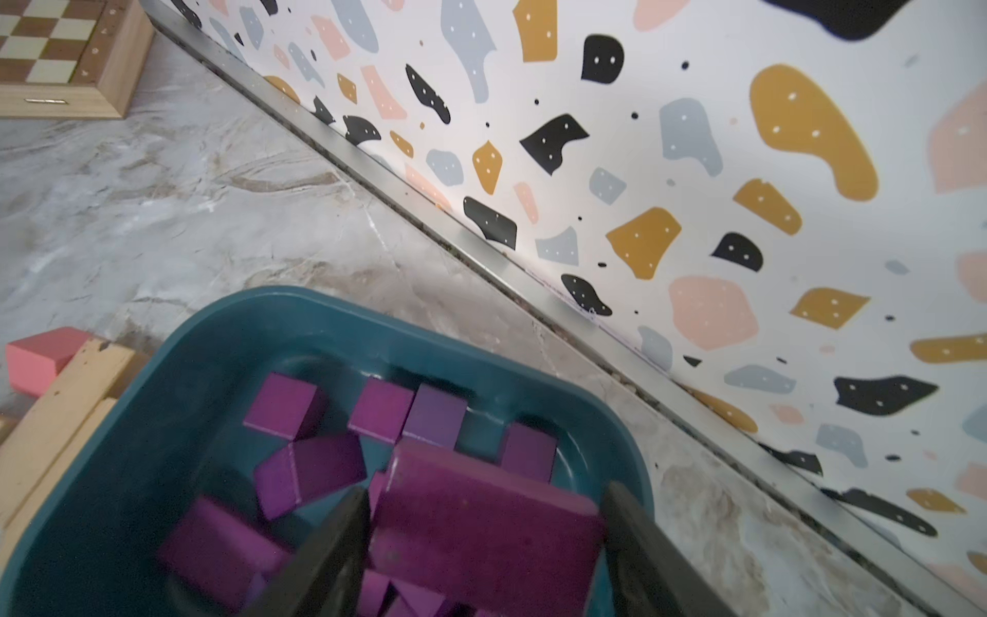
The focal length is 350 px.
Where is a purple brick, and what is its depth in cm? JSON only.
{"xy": [316, 466], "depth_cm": 18.8}
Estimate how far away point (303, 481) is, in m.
0.18
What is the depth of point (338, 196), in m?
0.29
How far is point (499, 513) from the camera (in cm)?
9.1
